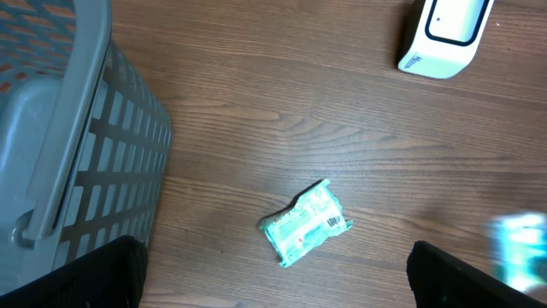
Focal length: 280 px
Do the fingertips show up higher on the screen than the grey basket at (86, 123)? Nope.
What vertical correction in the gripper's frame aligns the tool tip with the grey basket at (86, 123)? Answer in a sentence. In gripper coordinates, the vertical correction needed to align with the grey basket at (86, 123) is 2 cm up.
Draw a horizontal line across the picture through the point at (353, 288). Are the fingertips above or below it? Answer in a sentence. The fingertips appear above the point at (353, 288) in the picture.
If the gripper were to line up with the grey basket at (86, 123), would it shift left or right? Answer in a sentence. The grey basket at (86, 123) is positioned to the gripper's left.
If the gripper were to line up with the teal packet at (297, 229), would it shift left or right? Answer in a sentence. The teal packet at (297, 229) is positioned to the gripper's right.
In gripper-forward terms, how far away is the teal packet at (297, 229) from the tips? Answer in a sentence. To be level with the teal packet at (297, 229), the gripper must still advance 23 cm.
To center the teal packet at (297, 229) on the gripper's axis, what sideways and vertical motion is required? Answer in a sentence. The sideways and vertical offset from the gripper's axis to the teal packet at (297, 229) is 3 cm right and 19 cm down.
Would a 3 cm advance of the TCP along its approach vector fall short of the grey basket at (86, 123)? yep
